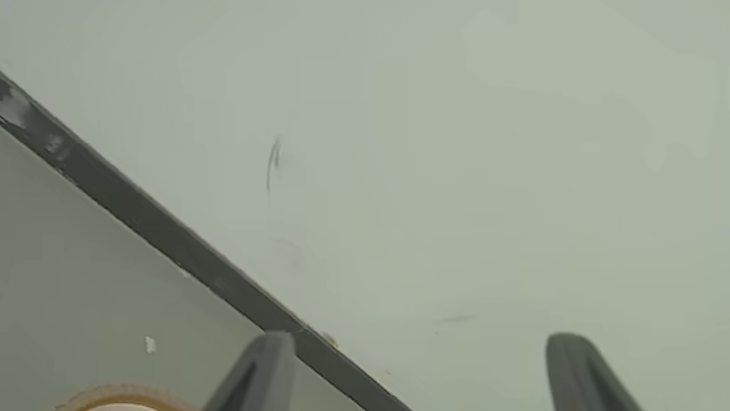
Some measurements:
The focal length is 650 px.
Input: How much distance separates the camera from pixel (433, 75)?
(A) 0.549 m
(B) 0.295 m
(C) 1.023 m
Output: (A) 0.549 m
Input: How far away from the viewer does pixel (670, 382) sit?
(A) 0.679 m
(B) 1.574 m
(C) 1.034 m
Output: (A) 0.679 m
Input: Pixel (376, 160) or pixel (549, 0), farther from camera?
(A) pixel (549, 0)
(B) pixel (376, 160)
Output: (B) pixel (376, 160)
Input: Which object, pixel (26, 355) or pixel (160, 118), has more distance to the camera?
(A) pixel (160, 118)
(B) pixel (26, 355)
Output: (A) pixel (160, 118)
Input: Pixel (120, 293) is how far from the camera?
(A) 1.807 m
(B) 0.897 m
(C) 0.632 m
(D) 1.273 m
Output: (C) 0.632 m
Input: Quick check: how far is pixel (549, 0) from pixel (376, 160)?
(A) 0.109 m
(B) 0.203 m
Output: (B) 0.203 m
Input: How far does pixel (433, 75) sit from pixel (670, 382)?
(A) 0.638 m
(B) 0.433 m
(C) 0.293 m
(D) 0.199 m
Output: (B) 0.433 m
